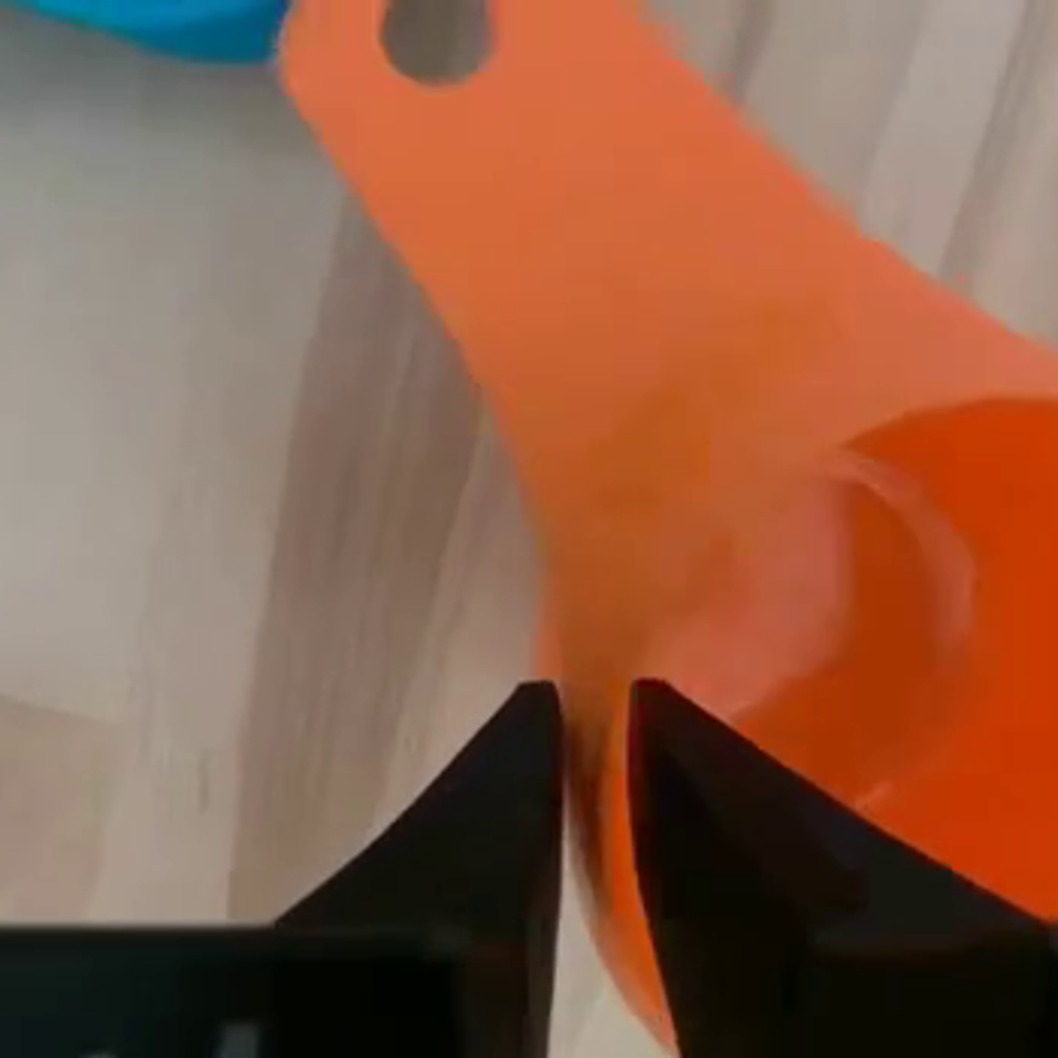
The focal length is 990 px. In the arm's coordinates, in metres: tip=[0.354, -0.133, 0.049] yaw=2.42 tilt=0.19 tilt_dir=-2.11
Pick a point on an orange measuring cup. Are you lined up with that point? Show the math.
Orange measuring cup: at (896, 533)
Where the gripper would land: (585, 609)
Gap right in the image ≈ 0.046 m
Gap up in the image ≈ 0.015 m
Image right, in the arm's axes = (cos(yaw), sin(yaw)) = (cos(2.42), sin(2.42)) = (-0.751, 0.661)
Image up, in the arm's axes = (-sin(yaw), cos(yaw)) = (-0.661, -0.751)
Move = gap right × image right + gap up × image up = 0.046 × (-0.751, 0.661) + 0.015 × (-0.661, -0.751) = (-0.044, 0.019) m
New position = tip + move = (0.354, -0.133) + (-0.044, 0.019) = (0.310, -0.114) m
Distance to move = √((-0.044)² + 0.019²) = 0.048 m
Lined up (within 0.02 m)? 0.048 ≥ 0.02, so no
